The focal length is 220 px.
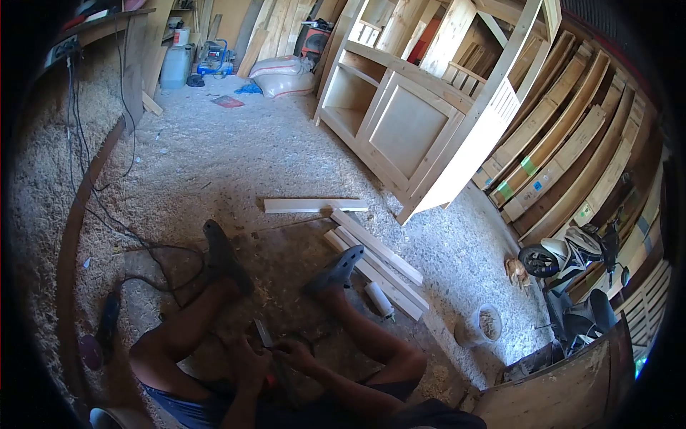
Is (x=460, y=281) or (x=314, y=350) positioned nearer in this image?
(x=314, y=350)

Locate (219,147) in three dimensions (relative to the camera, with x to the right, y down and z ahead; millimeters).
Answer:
(-716, -368, 1092)

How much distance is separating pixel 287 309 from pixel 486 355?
1103mm

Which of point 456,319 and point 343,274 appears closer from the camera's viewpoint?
point 343,274

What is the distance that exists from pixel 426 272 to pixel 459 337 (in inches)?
16.00

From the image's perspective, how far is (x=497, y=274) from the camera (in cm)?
135.4

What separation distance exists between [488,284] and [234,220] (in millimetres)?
1586

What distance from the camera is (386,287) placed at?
884 mm

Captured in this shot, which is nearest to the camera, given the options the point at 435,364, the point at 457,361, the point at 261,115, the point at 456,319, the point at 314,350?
the point at 314,350

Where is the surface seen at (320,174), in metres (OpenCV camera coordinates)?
(-0.129, -0.211, 1.262)

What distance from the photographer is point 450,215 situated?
1578 millimetres

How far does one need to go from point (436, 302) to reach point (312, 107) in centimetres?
204.4

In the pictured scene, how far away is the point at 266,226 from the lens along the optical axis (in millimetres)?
881

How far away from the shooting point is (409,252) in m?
1.14

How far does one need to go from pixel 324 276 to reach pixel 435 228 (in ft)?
3.08

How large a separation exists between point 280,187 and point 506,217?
8.172ft

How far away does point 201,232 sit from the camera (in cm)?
72.9

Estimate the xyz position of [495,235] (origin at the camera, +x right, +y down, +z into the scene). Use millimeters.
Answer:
(1500, 240, 1762)

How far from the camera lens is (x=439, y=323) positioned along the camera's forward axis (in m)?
0.89

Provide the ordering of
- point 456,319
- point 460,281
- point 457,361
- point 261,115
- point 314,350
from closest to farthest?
point 314,350
point 457,361
point 456,319
point 460,281
point 261,115

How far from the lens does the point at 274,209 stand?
3.109 feet

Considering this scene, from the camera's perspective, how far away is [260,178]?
41.13 inches
